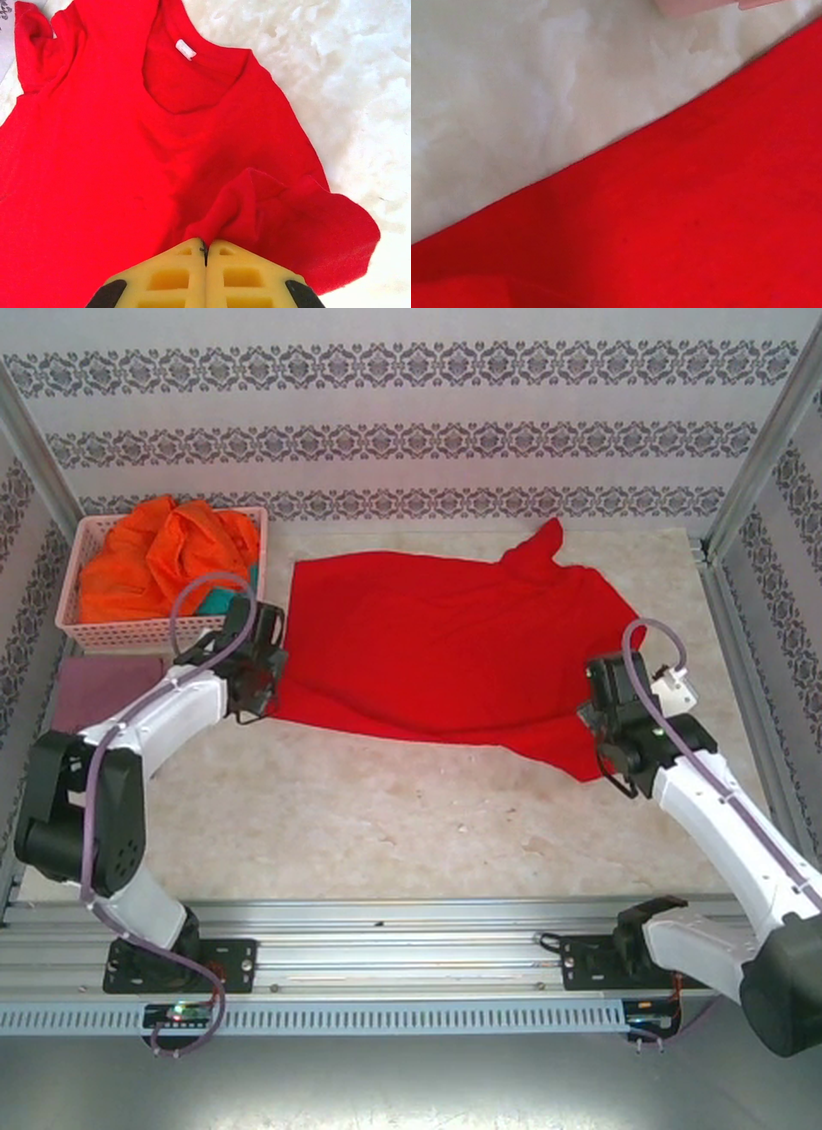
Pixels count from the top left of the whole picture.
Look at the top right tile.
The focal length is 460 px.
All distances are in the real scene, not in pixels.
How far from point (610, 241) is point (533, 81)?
0.075 m

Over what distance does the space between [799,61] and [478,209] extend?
192 mm

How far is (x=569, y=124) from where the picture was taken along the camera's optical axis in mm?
186

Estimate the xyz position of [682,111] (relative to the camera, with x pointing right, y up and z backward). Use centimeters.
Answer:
(3.1, 2.0, -21.8)

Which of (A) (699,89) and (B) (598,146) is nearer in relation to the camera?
(B) (598,146)

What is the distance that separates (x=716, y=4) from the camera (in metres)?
0.180

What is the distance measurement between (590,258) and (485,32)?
0.325 ft

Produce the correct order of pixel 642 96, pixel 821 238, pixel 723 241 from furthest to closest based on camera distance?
pixel 821 238
pixel 723 241
pixel 642 96

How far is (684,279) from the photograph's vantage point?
0.221 m

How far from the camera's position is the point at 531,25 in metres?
0.177

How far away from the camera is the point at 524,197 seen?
0.175 meters

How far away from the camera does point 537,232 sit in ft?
0.584

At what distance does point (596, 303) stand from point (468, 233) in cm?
6.7

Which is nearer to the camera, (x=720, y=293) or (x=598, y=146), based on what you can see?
(x=598, y=146)

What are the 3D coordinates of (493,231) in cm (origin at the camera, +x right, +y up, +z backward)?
(-4.7, -2.9, -16.8)

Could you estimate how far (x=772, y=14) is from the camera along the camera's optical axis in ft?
0.820

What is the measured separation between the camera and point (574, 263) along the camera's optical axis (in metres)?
0.188
